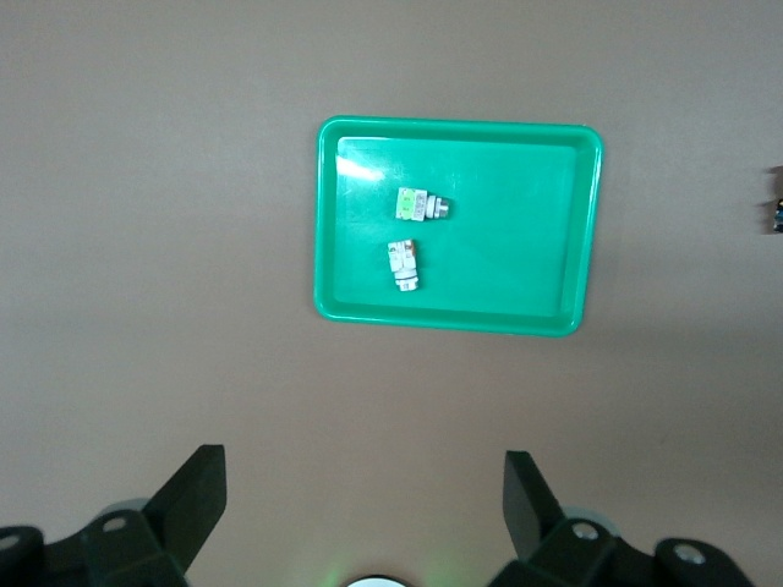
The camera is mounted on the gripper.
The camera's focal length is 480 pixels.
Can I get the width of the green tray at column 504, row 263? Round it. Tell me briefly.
34 cm, roughly.

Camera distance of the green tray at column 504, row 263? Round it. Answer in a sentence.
I'd estimate 61 cm.

